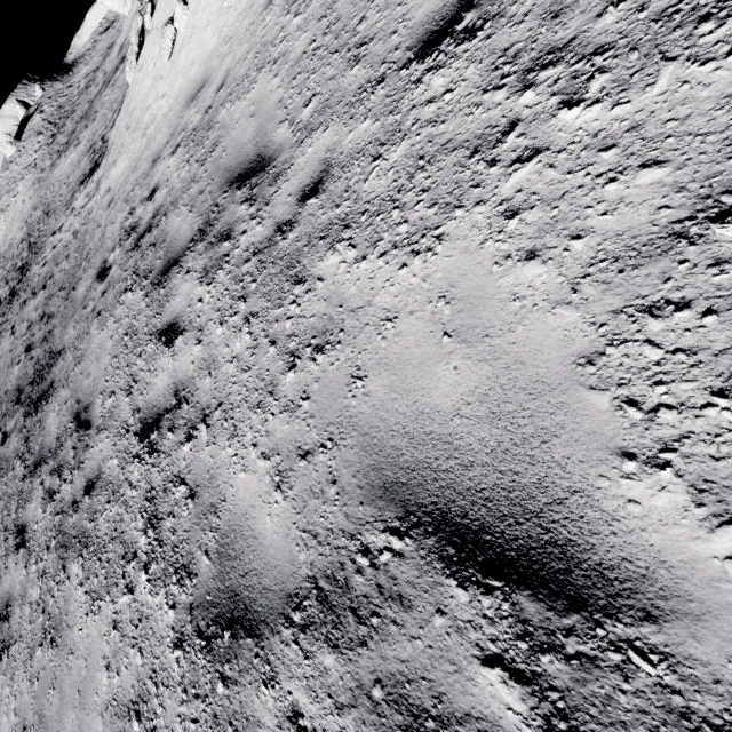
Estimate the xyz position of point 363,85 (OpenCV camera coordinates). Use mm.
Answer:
(-23, -2224, 2898)

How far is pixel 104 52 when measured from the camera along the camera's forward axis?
48156 millimetres

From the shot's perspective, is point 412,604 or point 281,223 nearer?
point 412,604

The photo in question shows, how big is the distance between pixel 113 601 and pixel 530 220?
4180mm

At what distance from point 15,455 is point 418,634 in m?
8.74

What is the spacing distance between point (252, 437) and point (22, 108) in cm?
9678

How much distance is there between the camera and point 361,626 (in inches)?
66.0

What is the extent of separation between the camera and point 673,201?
1.33 m

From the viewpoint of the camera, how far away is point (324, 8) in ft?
12.2

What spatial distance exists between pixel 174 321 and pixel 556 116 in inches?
153

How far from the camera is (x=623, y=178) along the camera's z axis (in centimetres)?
146

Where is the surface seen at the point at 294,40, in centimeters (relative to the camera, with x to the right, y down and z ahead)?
(-79, -358, 403)

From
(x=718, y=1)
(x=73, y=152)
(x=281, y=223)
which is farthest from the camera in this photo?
(x=73, y=152)

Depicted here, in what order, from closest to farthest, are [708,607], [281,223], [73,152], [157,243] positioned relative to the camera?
1. [708,607]
2. [281,223]
3. [157,243]
4. [73,152]

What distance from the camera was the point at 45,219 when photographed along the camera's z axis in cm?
2567

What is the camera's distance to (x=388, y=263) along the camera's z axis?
2.20m

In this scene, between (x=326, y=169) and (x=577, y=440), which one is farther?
(x=326, y=169)

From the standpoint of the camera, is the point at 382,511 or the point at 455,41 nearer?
the point at 382,511

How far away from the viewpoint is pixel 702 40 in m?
1.41

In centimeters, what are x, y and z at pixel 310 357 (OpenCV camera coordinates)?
(-37, -6, 244)

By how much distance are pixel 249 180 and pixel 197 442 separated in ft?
8.94

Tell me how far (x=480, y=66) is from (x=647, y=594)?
8.65 ft

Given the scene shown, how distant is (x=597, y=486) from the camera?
1.26 m
